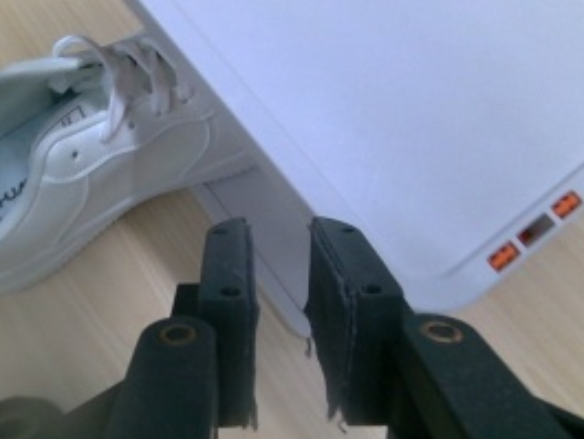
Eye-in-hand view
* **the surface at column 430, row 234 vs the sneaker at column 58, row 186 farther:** the sneaker at column 58, row 186
